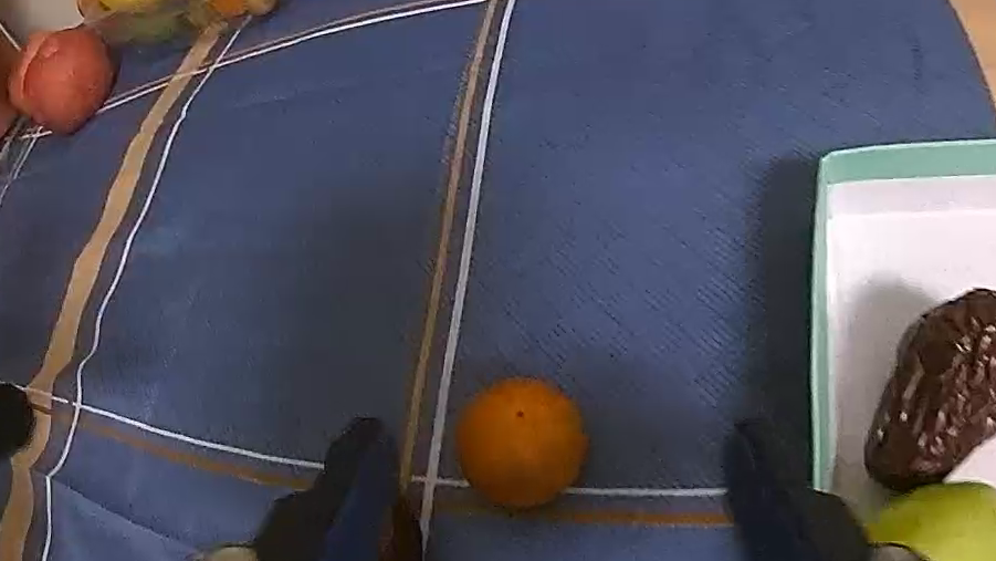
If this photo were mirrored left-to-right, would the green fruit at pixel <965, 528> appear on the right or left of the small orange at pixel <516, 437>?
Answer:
Left.
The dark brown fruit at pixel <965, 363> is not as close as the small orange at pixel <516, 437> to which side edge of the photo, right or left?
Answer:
Left.
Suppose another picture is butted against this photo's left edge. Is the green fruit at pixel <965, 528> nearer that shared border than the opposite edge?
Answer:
No.
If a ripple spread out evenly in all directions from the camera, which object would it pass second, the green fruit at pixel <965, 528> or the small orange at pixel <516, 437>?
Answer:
The small orange.
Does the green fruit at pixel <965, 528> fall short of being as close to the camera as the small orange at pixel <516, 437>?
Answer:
No.
